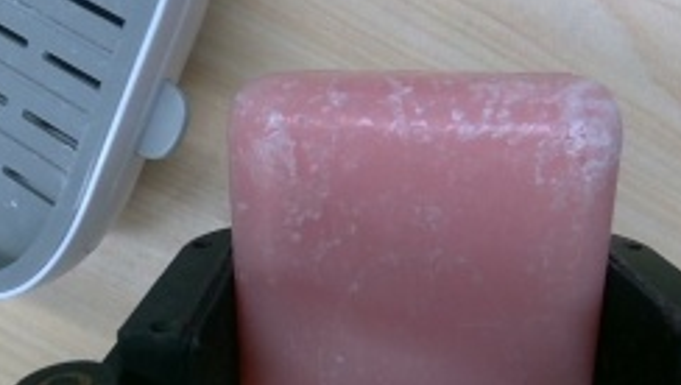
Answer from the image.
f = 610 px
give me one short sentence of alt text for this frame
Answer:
A black gripper holds a pink soap bar with whitish marks beside a grey slotted dish on a pale wood surface.
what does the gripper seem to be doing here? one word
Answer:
grasping
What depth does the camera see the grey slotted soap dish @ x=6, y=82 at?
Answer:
0.17m
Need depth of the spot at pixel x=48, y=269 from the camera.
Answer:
0.15m
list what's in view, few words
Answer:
pink soap bar, grey slotted dish, black gripper jaws, wood surface
